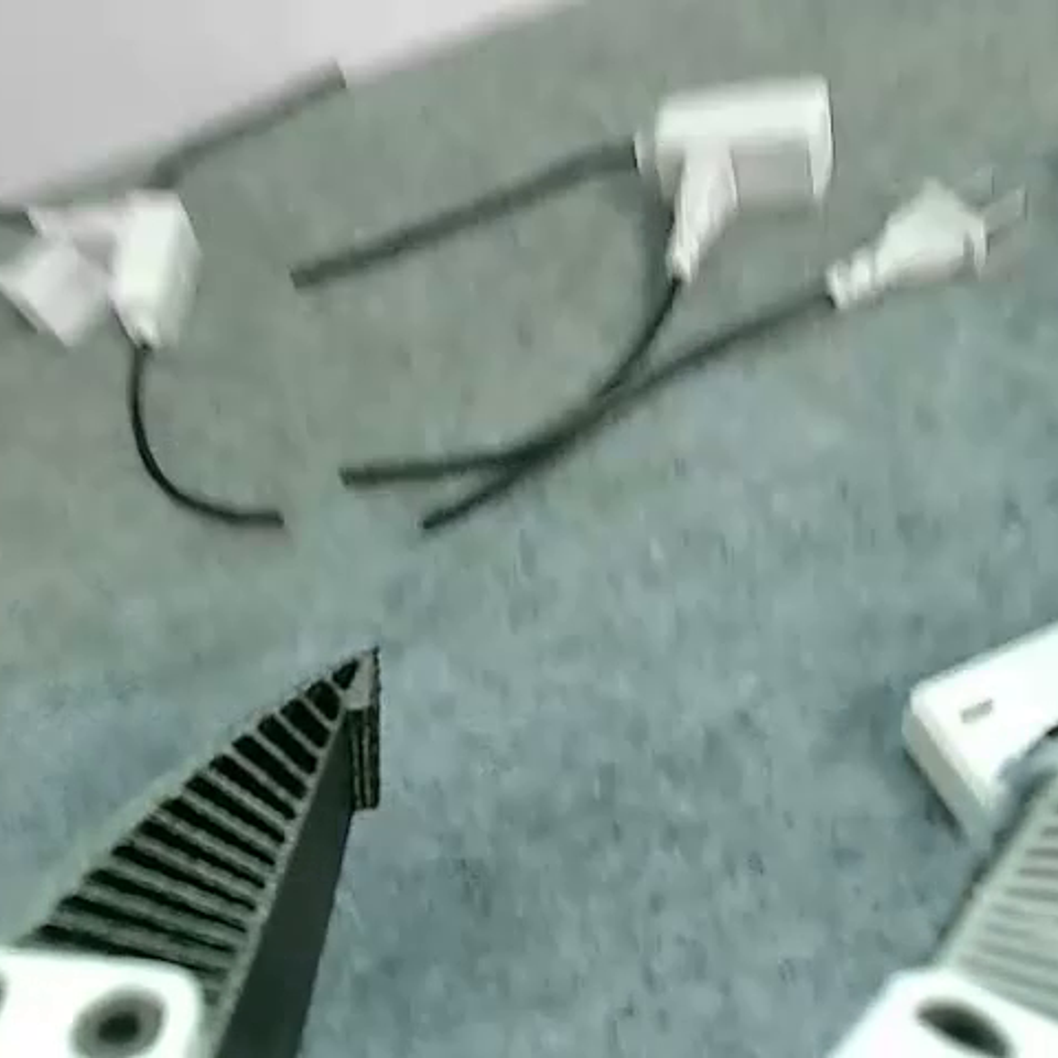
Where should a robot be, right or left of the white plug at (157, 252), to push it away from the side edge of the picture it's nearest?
left

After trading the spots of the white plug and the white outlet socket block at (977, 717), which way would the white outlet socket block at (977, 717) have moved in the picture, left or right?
left

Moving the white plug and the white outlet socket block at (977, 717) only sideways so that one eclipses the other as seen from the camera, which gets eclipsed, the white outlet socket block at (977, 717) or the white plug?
the white plug

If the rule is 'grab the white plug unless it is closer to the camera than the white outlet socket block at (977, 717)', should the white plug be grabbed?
yes

